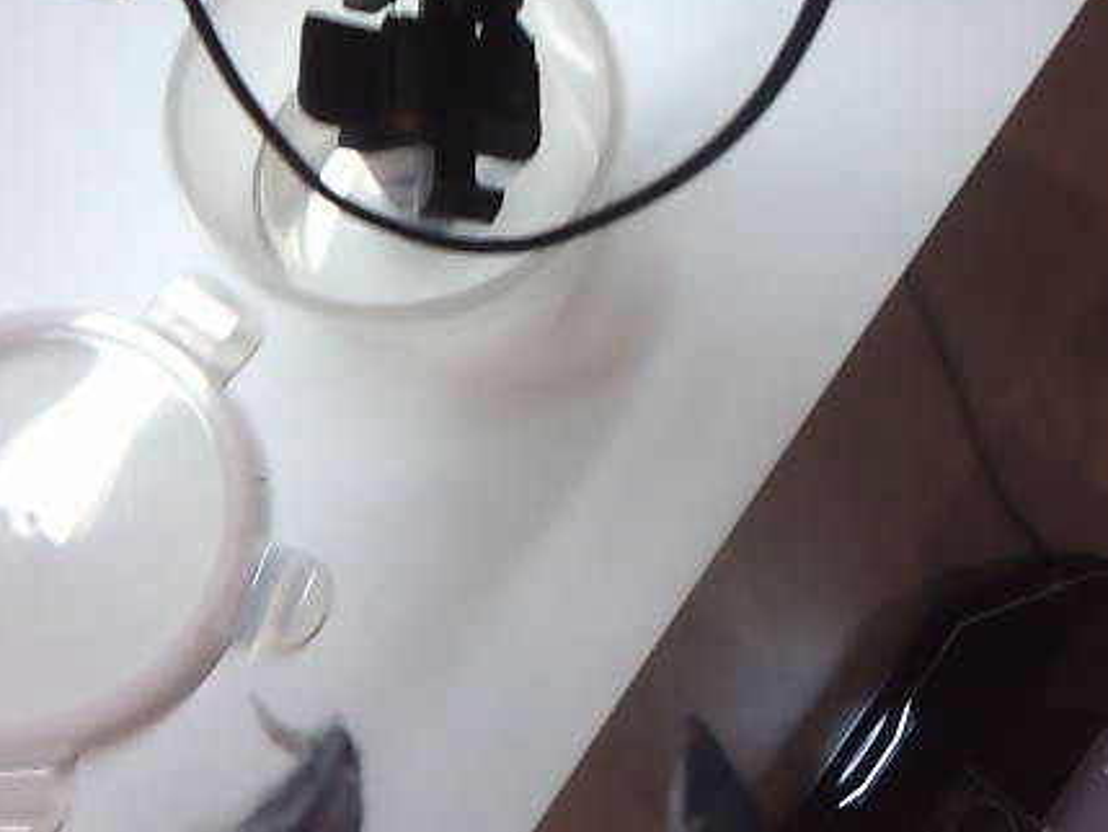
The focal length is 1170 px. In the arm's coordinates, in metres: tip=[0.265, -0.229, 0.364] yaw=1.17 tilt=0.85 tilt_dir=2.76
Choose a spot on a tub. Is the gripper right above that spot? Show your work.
Tub: at (360, 264)
Where the gripper would land: (643, 725)
Offset right in the image ≈ -0.106 m
Offset up in the image ≈ 0.169 m
Image right, in the arm's axes = (cos(yaw), sin(yaw)) = (cos(1.17), sin(1.17)) = (0.390, 0.921)
Image up, in the arm's axes = (-sin(yaw), cos(yaw)) = (-0.921, 0.390)
Move = offset right × image right + offset up × image up = -0.106 × (0.390, 0.921) + 0.169 × (-0.921, 0.390) = (-0.197, -0.032) m
New position = tip + move = (0.265, -0.229) + (-0.197, -0.032) = (0.068, -0.261) m
Distance to move = √((-0.197)² + (-0.032)²) = 0.200 m
Lined up (within 0.02 m)? 0.200 ≥ 0.02, so no
